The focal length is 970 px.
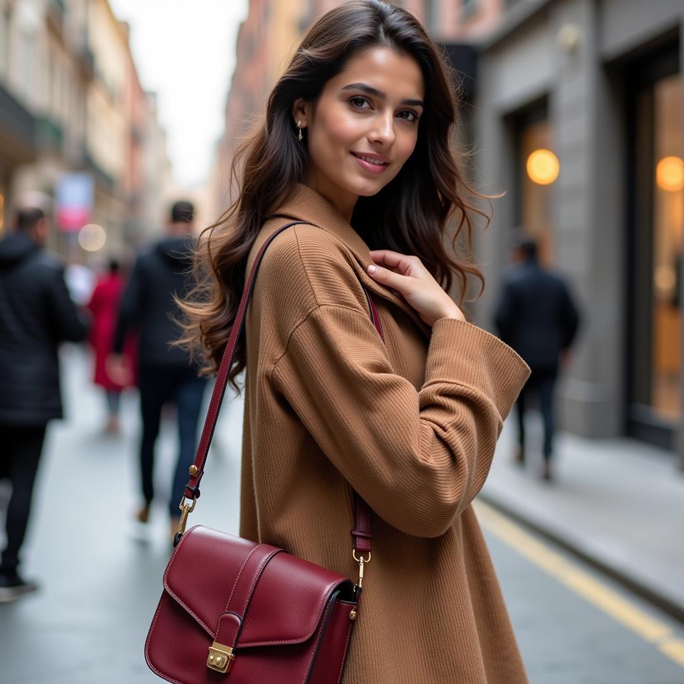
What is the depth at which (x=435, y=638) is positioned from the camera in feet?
5.44

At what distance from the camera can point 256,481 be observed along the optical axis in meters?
1.66

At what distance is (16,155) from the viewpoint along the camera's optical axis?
2656 centimetres

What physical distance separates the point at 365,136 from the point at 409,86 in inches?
4.9

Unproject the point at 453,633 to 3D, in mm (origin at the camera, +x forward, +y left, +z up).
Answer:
(1659, -190, -498)

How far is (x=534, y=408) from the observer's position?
11984 mm

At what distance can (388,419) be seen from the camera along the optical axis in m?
1.51

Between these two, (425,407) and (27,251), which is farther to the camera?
(27,251)

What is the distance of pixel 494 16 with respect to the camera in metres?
13.5

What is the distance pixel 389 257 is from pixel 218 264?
33cm

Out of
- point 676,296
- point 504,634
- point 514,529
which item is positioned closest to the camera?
point 504,634

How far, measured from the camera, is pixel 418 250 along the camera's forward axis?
2.05 meters

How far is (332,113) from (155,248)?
4482 mm

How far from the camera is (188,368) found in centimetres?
585

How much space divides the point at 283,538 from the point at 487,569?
45 cm

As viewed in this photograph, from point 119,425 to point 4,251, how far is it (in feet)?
19.9

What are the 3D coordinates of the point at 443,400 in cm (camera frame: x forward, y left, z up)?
(157, -16, -9)

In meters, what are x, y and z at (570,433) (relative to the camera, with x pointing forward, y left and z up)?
(9.85, -2.32, -0.92)

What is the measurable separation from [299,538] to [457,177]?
2.73 feet

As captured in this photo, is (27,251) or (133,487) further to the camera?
(133,487)

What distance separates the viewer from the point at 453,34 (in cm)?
1559

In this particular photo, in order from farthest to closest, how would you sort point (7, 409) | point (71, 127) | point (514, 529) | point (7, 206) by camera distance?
point (71, 127) → point (7, 206) → point (514, 529) → point (7, 409)

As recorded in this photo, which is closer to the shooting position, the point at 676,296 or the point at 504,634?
the point at 504,634
